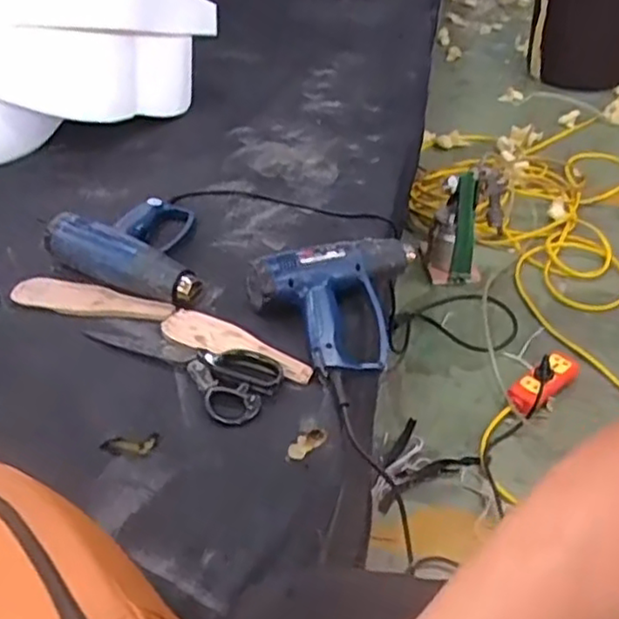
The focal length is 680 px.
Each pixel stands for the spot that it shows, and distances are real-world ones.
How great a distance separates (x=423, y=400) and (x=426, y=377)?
0.054m

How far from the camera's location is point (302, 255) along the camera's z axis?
90.5 cm

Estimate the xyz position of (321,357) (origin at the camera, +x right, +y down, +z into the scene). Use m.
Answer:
(0.014, 0.058, 0.817)

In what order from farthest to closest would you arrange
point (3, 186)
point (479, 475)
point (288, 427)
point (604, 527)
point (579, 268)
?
point (579, 268)
point (3, 186)
point (479, 475)
point (288, 427)
point (604, 527)

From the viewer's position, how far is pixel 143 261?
3.105 ft

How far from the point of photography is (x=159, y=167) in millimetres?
1442

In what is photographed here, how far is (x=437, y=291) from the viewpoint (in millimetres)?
1508

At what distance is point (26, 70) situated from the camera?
1.364 meters

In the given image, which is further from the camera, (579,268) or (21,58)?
(579,268)

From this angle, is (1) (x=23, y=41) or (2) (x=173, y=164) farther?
(2) (x=173, y=164)

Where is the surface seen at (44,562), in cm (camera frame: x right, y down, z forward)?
(-16.7, 16.0, 44.3)

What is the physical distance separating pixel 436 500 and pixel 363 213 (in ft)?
1.553

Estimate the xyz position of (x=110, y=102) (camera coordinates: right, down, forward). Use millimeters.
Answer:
(-416, -433, 1434)

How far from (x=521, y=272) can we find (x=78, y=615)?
129.8cm

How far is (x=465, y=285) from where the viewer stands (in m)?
1.524

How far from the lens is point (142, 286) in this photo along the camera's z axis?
94.0 centimetres

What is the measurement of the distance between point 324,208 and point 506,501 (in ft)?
1.798

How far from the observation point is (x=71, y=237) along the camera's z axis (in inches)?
38.81

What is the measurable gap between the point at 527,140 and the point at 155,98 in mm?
1187

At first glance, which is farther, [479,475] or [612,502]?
[479,475]

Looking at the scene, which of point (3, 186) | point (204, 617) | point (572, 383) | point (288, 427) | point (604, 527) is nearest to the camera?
point (604, 527)

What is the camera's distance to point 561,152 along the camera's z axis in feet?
6.422

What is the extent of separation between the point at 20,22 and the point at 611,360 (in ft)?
4.413
